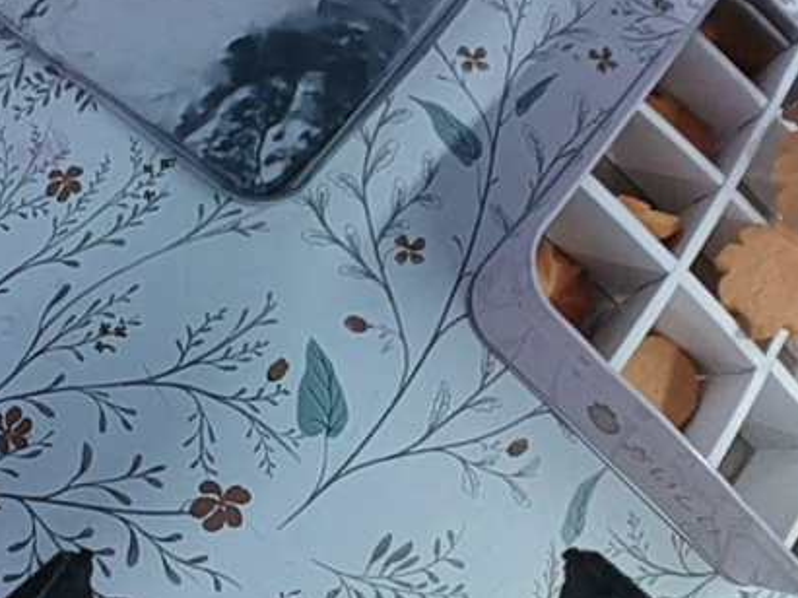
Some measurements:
Question: To tow the brown flower-shaped cookie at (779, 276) toward the nearer side edge of the picture, do you pull it left? Format: JSON
Answer: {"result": "no"}

Question: Starting from the centre of the picture, which direction leads toward the brown flower-shaped cookie, right or left? Format: JSON
Answer: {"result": "right"}

